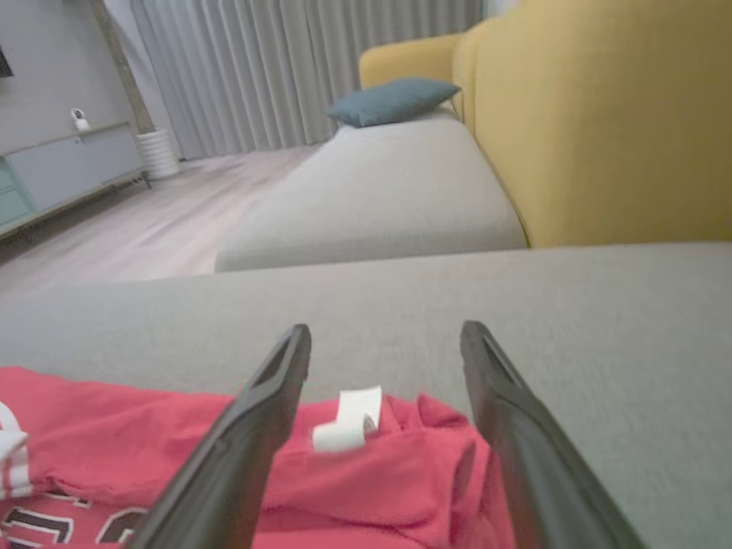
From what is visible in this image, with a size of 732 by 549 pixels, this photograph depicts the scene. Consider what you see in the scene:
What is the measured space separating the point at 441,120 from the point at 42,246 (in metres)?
2.215

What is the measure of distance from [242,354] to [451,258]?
0.245 metres

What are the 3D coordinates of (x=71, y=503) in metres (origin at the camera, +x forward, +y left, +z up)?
(0.212, 0.175, -0.136)

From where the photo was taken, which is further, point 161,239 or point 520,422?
point 161,239

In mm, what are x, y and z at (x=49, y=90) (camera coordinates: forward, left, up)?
(2593, 2111, 1231)

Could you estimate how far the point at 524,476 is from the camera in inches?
2.49

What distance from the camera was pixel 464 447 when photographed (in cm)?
16.3

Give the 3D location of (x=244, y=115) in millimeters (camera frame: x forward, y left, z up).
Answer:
(3779, 1169, 1526)

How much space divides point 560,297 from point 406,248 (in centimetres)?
31.8

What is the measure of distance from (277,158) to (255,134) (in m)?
0.656

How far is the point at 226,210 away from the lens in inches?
85.32

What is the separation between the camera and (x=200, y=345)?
336mm

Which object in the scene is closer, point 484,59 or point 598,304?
point 598,304

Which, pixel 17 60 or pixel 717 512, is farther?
pixel 17 60

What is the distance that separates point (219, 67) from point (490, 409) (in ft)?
13.887

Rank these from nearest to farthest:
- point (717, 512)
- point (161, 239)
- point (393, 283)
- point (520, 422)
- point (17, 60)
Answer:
point (520, 422) < point (717, 512) < point (393, 283) < point (161, 239) < point (17, 60)

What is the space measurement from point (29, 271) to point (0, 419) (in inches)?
79.76

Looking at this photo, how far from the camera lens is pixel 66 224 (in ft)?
8.041

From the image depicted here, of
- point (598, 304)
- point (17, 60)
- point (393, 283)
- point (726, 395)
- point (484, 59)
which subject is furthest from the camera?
point (17, 60)

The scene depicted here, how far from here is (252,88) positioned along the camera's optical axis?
143.96 inches

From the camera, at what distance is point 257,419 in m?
0.075

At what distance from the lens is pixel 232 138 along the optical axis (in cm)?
389.1

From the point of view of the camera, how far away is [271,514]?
6.96 inches
